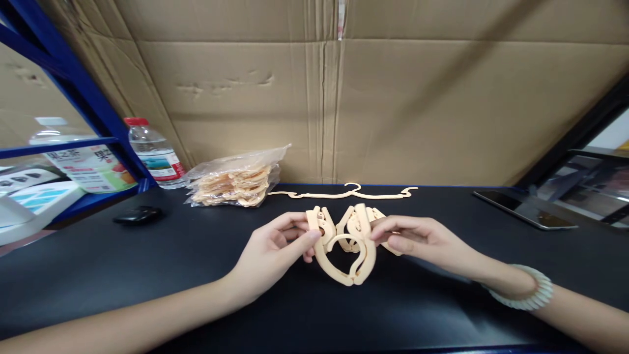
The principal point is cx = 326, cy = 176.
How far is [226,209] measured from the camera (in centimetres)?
36.0

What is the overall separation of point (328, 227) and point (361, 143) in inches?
11.87

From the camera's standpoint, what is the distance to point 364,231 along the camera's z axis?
7.89 inches

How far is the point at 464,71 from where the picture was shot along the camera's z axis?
32.9cm

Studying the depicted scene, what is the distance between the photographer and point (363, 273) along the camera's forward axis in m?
0.20

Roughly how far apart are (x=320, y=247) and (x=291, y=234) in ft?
0.15

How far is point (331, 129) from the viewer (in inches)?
15.61

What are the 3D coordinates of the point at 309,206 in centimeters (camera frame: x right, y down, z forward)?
(-4.2, 10.1, 39.4)

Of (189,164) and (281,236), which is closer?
(281,236)

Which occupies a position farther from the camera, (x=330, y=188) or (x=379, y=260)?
(x=330, y=188)

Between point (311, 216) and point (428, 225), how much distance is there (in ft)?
0.46

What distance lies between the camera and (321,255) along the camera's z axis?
0.641ft

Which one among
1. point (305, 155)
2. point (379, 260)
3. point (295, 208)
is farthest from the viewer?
point (305, 155)

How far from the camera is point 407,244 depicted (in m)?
0.17

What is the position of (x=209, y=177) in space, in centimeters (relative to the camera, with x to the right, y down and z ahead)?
(-24.1, 0.1, 32.3)

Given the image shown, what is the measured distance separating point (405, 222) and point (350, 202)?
231mm

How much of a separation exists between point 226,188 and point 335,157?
29.0cm

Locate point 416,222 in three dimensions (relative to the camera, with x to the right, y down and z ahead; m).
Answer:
(0.110, 0.074, 0.191)

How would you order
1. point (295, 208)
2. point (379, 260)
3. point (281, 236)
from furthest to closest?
point (295, 208) → point (379, 260) → point (281, 236)

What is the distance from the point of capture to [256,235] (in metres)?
0.18

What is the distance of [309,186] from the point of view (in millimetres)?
501

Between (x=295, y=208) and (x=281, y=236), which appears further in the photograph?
(x=295, y=208)

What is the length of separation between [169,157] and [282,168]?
270 millimetres
